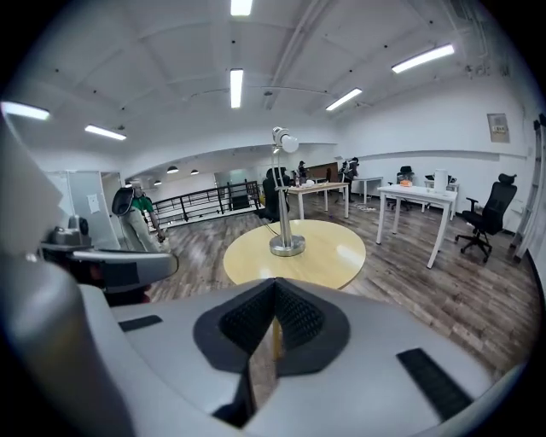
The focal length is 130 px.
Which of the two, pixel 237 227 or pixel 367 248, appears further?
pixel 237 227

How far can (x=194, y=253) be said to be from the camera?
6.448ft

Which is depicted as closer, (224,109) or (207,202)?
(224,109)

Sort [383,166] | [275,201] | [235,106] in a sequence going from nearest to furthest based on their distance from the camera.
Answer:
[275,201]
[235,106]
[383,166]

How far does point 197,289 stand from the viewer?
46.97 inches

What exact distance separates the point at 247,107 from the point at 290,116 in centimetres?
149.8

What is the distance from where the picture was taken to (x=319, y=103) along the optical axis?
3.331m

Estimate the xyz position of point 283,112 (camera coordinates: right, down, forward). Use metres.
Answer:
(0.326, -3.600, 3.781)

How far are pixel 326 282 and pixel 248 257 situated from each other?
0.302 meters

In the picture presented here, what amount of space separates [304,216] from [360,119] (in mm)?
3944

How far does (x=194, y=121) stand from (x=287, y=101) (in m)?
2.998

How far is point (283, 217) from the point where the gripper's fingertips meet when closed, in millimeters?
390

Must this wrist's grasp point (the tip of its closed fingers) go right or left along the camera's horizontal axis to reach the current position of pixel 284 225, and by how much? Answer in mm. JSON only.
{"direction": "right", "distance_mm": 47}

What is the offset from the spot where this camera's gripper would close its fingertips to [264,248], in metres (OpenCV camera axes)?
(-0.037, 0.090, 0.440)

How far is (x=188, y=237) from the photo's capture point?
2.713m

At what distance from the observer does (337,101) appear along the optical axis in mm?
2485

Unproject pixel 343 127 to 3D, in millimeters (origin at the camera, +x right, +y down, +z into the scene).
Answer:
(2661, -3397, 4059)

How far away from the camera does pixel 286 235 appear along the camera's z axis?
1.646 ft

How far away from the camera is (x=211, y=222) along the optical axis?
148.32 inches

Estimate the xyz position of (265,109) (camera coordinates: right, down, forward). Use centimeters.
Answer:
(-28.5, -355.0, 360.5)

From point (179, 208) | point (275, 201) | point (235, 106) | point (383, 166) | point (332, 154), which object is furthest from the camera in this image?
point (332, 154)

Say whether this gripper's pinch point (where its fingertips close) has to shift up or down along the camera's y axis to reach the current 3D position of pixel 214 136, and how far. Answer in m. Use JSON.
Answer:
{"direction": "up", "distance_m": 2.543}

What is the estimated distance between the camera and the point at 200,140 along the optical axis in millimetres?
3373

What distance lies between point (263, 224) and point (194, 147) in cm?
324.6

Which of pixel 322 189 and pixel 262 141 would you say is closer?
pixel 322 189

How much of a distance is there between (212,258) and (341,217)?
2.655 metres

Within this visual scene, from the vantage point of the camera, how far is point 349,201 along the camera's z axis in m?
3.788
